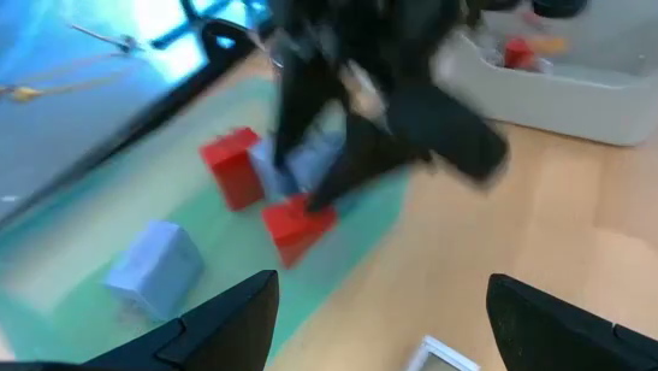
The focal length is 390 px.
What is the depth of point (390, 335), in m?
0.255
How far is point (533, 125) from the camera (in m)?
0.372
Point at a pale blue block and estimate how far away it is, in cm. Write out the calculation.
Position in the image: (155, 272)
Opposite edges: (136, 303), (182, 229)
Size in pixels = √((182 - 136)² + (303 - 229)²) = 87 px
Physical size ≈ 5.6 cm
Distance from the camera = focal length · physical size / size in pixels = 390 · 5.6 / 87 = 25.1 cm
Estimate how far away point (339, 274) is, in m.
0.287
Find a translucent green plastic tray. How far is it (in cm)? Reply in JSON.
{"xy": [33, 275], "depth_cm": 31.1}
